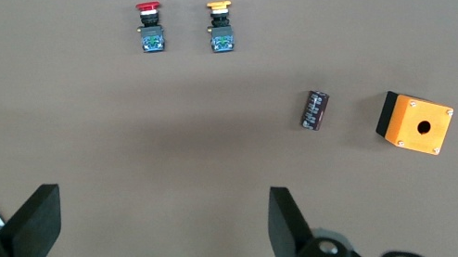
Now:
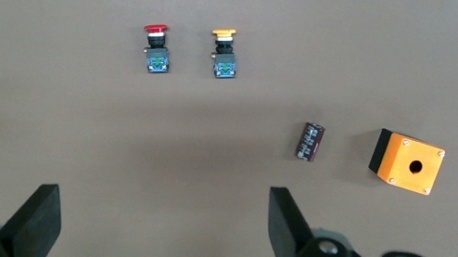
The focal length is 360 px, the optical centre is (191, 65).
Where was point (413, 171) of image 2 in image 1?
[421, 131]
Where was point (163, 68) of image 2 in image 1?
[159, 46]
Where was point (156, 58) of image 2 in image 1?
[150, 37]
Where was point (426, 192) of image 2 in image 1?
[436, 152]
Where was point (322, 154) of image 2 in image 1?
[327, 122]
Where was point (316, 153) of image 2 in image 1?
[322, 121]
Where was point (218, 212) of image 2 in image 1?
[226, 187]
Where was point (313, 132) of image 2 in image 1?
[317, 100]
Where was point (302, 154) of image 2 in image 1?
[307, 123]
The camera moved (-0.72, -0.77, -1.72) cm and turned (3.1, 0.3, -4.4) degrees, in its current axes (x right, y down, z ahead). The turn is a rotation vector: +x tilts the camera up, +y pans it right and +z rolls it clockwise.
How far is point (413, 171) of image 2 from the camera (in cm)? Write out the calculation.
In image 1: (421, 131)
Lens distortion: small
With the camera's turn undone = (421, 131) rotated by (-3.1, -0.3, 4.4) degrees = (415, 169)
Disparity in x = 415 - 413 = 2 px, too small to triangulate
Estimated depth ≈ 57.1 cm
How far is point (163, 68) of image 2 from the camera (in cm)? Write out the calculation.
In image 1: (159, 46)
Lens distortion: small
With the camera's turn undone = (159, 46) rotated by (-3.1, -0.3, 4.4) degrees = (158, 63)
Disparity in x = 158 - 163 = -5 px, too small to triangulate
Estimated depth ≈ 59.0 cm
